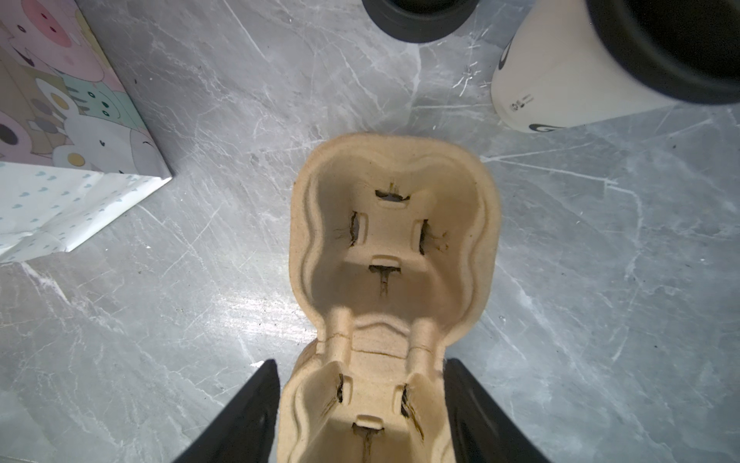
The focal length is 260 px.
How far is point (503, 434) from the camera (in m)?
0.062
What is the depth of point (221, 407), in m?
0.220
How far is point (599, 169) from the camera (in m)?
0.189
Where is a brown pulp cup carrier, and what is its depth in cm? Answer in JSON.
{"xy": [392, 240], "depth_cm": 17.3}
